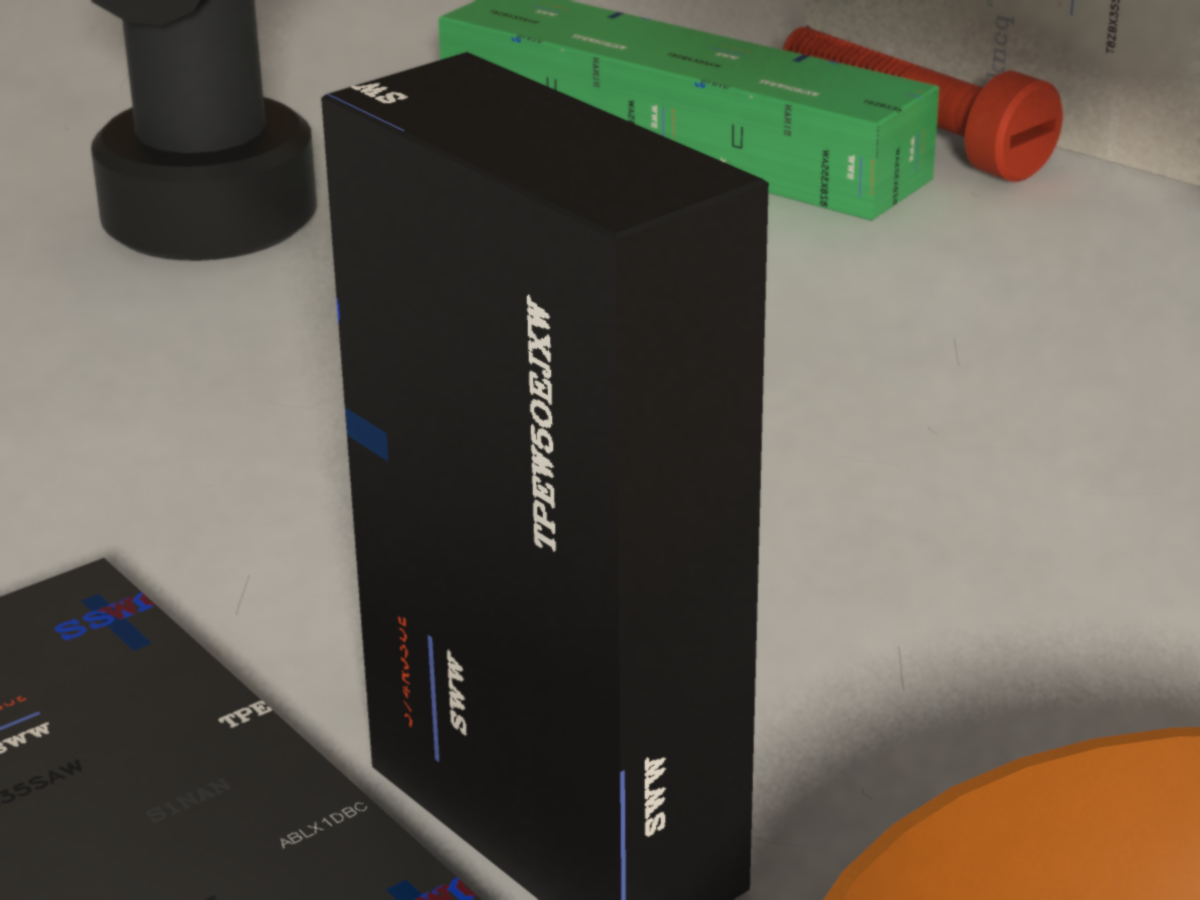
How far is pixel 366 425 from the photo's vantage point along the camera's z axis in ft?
1.66

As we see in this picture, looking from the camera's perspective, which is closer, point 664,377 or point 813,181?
point 664,377

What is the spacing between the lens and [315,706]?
0.58 meters

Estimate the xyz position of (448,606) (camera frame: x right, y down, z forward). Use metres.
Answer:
(-0.033, 0.034, 0.503)

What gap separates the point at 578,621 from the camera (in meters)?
0.47

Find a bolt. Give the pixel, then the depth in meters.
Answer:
[987, 116], 0.837 meters

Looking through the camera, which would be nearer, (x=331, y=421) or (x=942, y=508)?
(x=942, y=508)

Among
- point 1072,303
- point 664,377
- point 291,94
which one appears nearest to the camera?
point 664,377

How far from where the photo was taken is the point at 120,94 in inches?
37.06

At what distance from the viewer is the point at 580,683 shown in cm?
47.2

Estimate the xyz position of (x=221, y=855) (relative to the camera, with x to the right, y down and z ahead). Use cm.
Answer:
(-8.2, 8.8, 50.7)

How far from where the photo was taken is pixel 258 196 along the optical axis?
79.7cm

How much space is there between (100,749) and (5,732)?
0.03 metres

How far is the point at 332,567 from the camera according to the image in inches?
25.04

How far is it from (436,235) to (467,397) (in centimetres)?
3.4

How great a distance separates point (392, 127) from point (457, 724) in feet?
0.45

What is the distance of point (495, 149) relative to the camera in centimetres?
44.7

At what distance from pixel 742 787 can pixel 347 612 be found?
0.15 meters
